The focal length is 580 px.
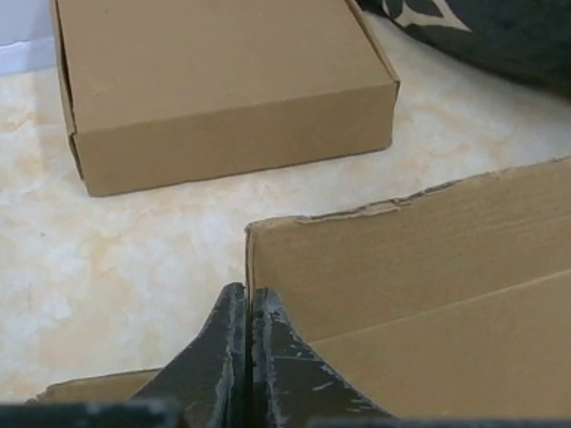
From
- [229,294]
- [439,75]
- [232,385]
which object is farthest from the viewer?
[439,75]

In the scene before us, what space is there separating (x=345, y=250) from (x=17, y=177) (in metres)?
0.368

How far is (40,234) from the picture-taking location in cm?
43.0

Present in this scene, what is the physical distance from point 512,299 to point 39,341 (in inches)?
11.95

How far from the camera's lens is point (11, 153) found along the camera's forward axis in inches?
18.58

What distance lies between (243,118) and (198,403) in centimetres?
38.2

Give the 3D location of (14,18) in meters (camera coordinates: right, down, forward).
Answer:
(-0.252, -0.182, 0.528)

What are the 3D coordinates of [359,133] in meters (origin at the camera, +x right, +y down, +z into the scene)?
(0.061, -0.067, 0.491)

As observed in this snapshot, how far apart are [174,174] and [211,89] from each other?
72mm

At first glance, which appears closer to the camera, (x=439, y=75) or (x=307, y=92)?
(x=307, y=92)

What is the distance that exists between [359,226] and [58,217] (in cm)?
33.0

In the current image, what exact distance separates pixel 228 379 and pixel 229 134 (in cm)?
37.5

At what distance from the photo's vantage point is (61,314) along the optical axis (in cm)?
39.4

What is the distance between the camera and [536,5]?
1.526ft

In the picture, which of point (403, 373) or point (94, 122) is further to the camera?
point (94, 122)

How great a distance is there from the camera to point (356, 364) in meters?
0.213

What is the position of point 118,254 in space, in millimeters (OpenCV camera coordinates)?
(-125, 31, 426)

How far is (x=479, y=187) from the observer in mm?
184

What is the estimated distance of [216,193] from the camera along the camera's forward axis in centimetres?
46.8

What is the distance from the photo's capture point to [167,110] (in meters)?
0.431

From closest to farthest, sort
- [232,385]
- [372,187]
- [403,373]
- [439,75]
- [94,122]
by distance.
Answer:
1. [232,385]
2. [403,373]
3. [94,122]
4. [372,187]
5. [439,75]

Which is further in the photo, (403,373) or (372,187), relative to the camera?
(372,187)

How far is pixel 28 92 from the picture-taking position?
1.691ft
